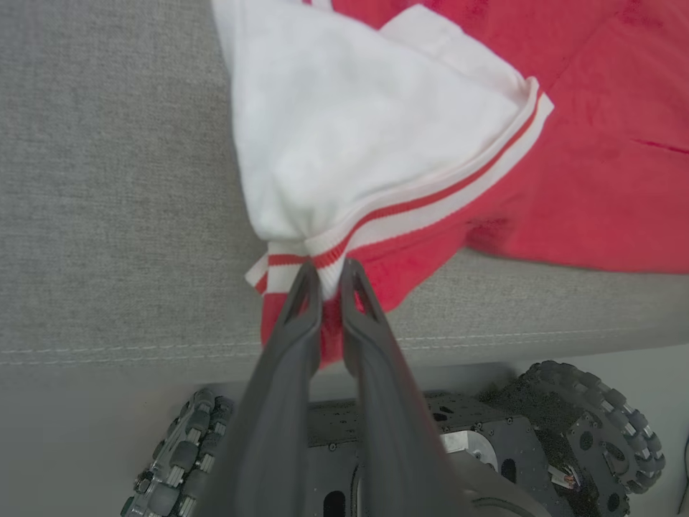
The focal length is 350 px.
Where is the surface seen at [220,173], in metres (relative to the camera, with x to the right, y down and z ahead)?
(-0.051, -0.035, 0.140)

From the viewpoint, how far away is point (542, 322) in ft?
0.71

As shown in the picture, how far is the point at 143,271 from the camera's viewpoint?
0.446 feet

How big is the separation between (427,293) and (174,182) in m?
0.13

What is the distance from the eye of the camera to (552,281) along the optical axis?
0.21 meters

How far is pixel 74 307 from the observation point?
12.9cm

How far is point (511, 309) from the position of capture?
205mm

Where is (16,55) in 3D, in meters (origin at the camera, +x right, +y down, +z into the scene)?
(-0.121, -0.075, 0.113)

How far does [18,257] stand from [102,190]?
0.132 ft

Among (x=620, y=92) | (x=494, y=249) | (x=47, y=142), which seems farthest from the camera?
(x=620, y=92)

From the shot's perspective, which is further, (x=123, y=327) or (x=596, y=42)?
(x=596, y=42)

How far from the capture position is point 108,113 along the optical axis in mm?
124

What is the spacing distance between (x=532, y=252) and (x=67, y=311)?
0.22 meters

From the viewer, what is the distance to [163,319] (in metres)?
0.14

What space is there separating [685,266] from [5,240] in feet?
1.23

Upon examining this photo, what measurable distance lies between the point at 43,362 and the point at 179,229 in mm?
78

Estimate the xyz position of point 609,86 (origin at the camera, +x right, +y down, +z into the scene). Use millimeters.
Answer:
(154, -100, 206)

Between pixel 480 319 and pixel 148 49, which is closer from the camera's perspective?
pixel 148 49

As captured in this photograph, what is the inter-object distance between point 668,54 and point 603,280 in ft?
0.49

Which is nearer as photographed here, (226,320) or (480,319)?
(226,320)

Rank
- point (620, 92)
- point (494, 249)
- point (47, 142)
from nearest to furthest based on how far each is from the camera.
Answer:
point (47, 142) → point (494, 249) → point (620, 92)

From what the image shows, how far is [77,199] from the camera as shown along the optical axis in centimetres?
12.4

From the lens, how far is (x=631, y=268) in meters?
0.23
